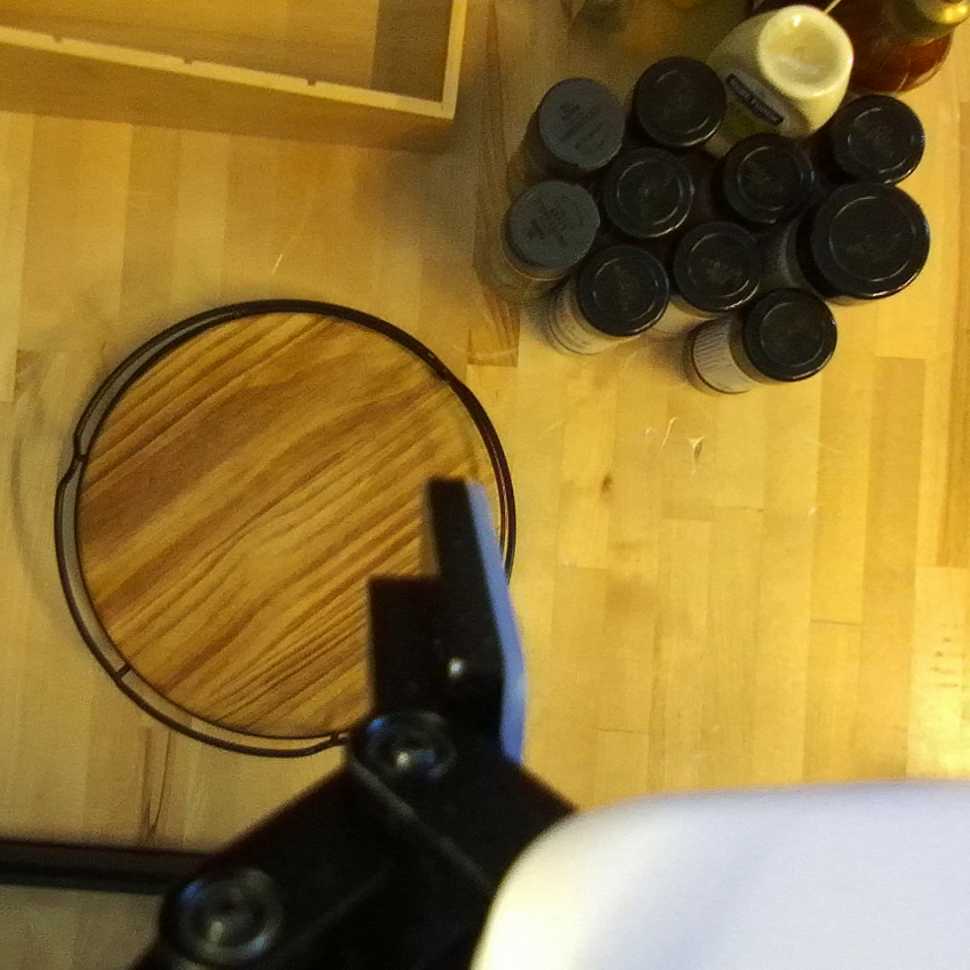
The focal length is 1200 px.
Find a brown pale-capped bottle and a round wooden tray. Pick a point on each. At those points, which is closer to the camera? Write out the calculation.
Brown pale-capped bottle: pixel (899, 13), depth ~ 53.6 cm
Round wooden tray: pixel (275, 424), depth ~ 64.8 cm
Compare the depths: 53.6 < 64.8
Closer to the camera: brown pale-capped bottle
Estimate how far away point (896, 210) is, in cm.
54.8
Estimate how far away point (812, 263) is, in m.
0.550
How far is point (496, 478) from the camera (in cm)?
64.8
